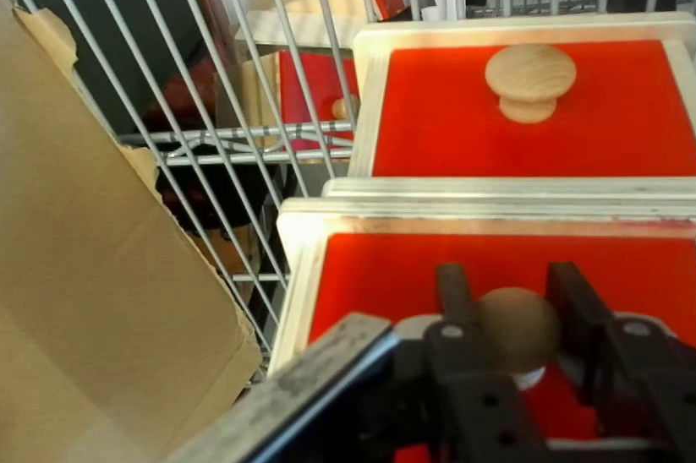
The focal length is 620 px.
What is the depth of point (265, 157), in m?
0.359
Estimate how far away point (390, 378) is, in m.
0.129
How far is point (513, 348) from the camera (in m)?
0.156
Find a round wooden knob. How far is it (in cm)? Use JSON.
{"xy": [529, 68], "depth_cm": 23.0}
